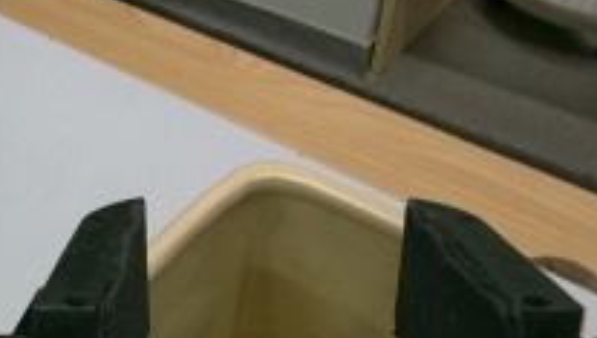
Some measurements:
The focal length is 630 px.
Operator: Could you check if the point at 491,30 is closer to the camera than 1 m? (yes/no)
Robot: no
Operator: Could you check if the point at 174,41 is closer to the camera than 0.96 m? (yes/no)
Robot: yes
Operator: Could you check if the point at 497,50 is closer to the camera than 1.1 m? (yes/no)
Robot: no
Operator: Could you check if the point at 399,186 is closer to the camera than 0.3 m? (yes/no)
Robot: no
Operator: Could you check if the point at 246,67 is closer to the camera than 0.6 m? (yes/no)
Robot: yes
